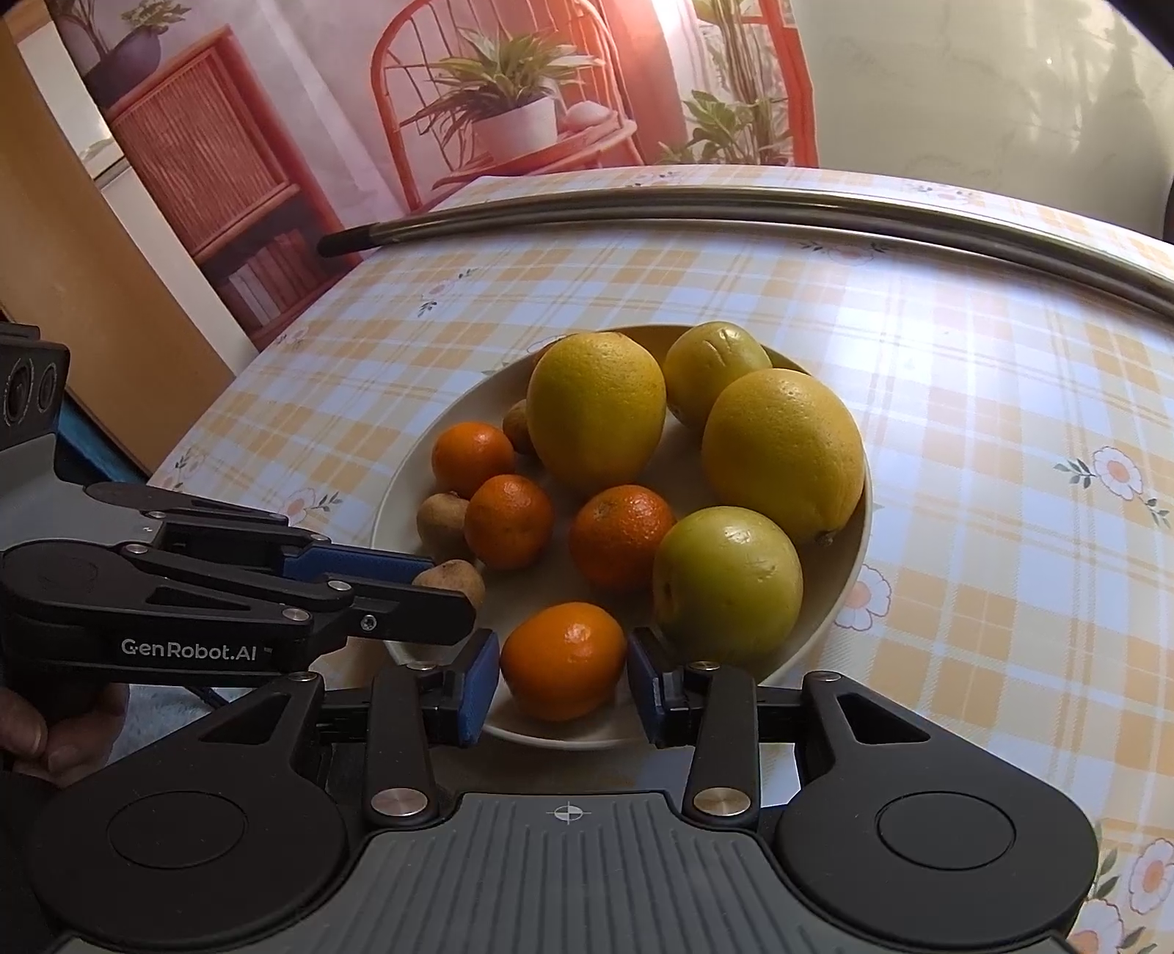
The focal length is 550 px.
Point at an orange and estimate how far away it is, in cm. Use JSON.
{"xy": [564, 657], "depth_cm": 14.0}
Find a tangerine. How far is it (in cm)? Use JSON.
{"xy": [511, 511], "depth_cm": 19.7}
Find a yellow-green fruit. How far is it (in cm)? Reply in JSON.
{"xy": [780, 445], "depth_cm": 15.6}
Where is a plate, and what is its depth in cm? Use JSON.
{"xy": [515, 597], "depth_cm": 20.6}
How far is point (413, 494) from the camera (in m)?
0.24
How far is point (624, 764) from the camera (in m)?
0.16
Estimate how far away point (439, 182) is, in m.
0.71
